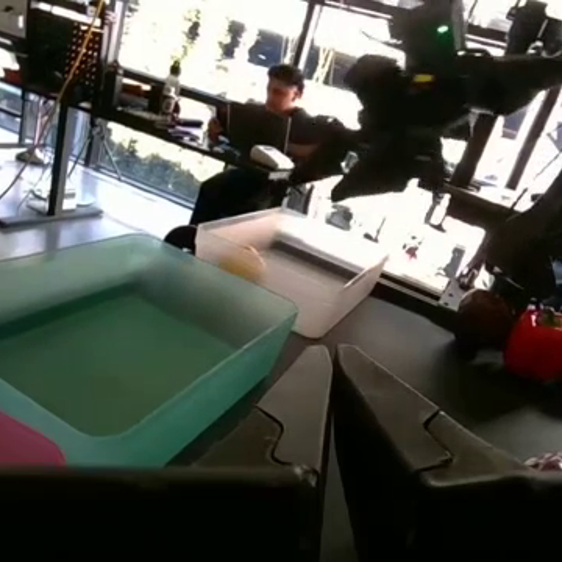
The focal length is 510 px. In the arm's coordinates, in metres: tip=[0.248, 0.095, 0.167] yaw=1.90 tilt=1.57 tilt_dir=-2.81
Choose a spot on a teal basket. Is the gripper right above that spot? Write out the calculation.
Teal basket: pixel (114, 341)
Where the gripper would land: below the picture
Gap right in the picture ≈ -0.103 m
Gap up in the picture ≈ 0.288 m
Picture right, in the arm's axes = (cos(yaw), sin(yaw)) = (cos(1.90), sin(1.90)) = (-0.323, 0.946)
Picture up, in the arm's axes = (-sin(yaw), cos(yaw)) = (-0.946, -0.323)
Move = gap right × picture right + gap up × picture up = -0.103 × (-0.323, 0.946) + 0.288 × (-0.946, -0.323) = (-0.239, -0.190) m
Goal = tip + move = (0.248, 0.095) + (-0.239, -0.190) = (0.009, -0.095) m
Length of the move = √((-0.239)² + (-0.190)²) = 0.305 m
Lined up (within 0.02 m)? 0.305 ≥ 0.02, so no
